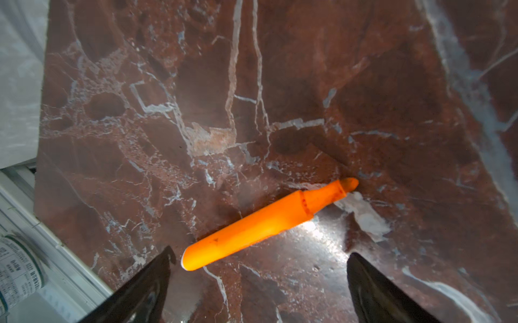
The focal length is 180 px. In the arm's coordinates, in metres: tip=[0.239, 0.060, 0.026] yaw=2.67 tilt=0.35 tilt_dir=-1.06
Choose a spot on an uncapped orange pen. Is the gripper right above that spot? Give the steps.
Uncapped orange pen: at (269, 221)
Spot straight below the gripper: (266, 236)
Error right in the picture ≈ 0.003 m
Error up in the picture ≈ 0.017 m
Picture right, in the arm's axes = (cos(yaw), sin(yaw)) = (cos(2.67), sin(2.67)) = (-0.891, 0.454)
Picture up, in the arm's axes = (-sin(yaw), cos(yaw)) = (-0.454, -0.891)
Move = error right · picture right + error up · picture up = 0.003 · (-0.891, 0.454) + 0.017 · (-0.454, -0.891) = (-0.010, -0.014) m
Target = tip + move = (0.239, 0.060) + (-0.010, -0.014) = (0.229, 0.046) m
Distance to move = √((-0.010)² + (-0.014)²) = 0.017 m
Lined up (within 0.02 m)? 0.017 < 0.02, so yes
